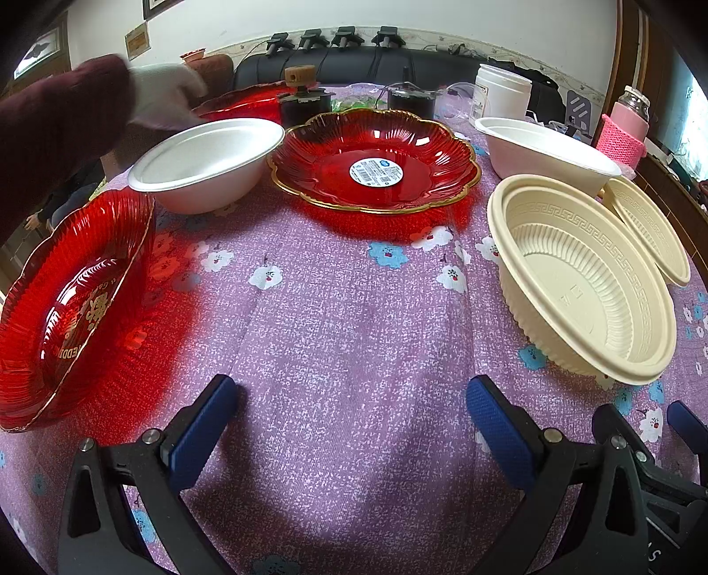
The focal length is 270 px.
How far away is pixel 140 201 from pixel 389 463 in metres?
0.221

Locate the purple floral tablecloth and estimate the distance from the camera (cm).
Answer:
(345, 319), 12.6 cm

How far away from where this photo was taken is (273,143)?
15.6 centimetres

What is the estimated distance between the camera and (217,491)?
77mm

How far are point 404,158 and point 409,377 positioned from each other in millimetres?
185

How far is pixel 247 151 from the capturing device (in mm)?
183

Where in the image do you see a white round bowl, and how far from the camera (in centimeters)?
(207, 163), 19.2 centimeters

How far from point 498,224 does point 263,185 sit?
17.4cm

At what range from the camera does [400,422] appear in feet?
0.320

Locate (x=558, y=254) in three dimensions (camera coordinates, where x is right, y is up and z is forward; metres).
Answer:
(0.146, 0.031, 0.150)

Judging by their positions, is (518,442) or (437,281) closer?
(518,442)

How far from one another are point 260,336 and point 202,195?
102 mm

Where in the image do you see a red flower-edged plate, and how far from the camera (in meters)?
(376,163), 0.206 meters

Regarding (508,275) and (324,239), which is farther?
(324,239)

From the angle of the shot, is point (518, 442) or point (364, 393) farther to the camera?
point (364, 393)

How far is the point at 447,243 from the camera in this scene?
154 mm

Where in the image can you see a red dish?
(66, 304)

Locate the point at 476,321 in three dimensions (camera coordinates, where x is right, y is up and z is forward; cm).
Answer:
(6.1, -1.2, 12.4)

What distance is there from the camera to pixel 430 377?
0.355 feet

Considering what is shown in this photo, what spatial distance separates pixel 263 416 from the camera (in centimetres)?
9.9

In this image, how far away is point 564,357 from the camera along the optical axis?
8.9cm
